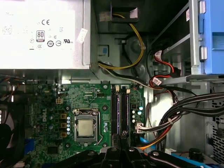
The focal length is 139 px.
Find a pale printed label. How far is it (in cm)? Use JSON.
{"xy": [39, 31], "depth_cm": 14.2}
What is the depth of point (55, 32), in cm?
14.3
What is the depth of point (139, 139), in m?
0.27
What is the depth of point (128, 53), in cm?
29.8
